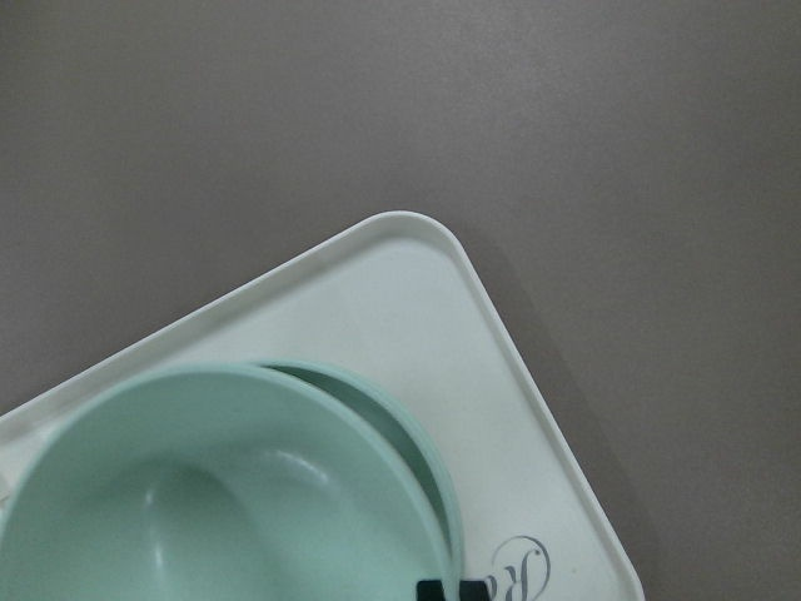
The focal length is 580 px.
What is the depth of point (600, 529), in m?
0.246
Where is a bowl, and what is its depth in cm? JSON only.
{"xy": [204, 482], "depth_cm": 22.3}
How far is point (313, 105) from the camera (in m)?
0.302
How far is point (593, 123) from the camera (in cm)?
27.5
